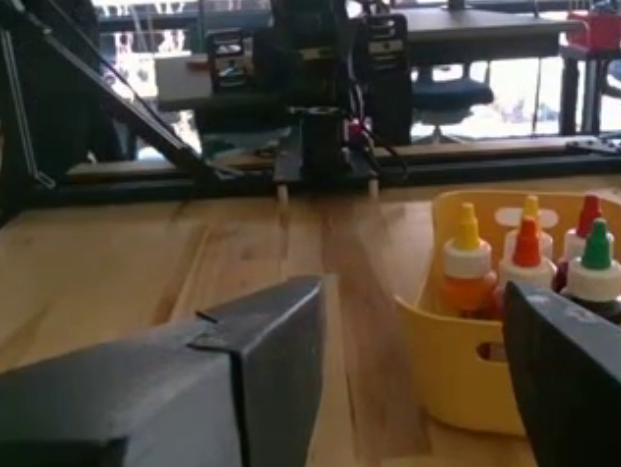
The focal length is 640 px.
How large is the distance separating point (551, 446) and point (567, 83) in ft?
9.690

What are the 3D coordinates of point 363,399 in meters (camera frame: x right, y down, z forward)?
(0.034, 0.102, 0.398)

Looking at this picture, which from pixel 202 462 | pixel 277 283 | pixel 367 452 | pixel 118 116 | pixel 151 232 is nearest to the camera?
pixel 202 462

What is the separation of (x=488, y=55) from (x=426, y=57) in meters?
0.121

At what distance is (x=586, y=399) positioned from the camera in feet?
0.245

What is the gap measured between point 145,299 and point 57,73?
0.331m

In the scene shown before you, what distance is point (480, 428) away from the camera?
353 millimetres

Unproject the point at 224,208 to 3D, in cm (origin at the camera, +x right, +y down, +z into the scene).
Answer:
(-9.4, -2.8, 72.4)

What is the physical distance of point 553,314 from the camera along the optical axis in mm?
87

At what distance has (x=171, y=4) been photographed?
276.6cm

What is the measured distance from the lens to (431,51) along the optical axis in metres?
1.212

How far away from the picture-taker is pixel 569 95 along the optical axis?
2754 millimetres

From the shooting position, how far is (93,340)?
0.483 meters

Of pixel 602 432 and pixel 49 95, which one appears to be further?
pixel 49 95

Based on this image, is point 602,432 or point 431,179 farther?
point 431,179

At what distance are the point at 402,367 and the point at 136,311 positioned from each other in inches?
8.74

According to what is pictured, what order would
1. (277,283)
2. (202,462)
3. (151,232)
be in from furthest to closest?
1. (151,232)
2. (277,283)
3. (202,462)

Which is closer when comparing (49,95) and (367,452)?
(367,452)

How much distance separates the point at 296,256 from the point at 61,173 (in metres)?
0.374

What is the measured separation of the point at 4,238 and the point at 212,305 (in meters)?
0.290

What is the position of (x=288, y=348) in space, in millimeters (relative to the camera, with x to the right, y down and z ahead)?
(-2, 14, 82)

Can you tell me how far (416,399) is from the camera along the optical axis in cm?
39.4

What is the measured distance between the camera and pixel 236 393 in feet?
0.221
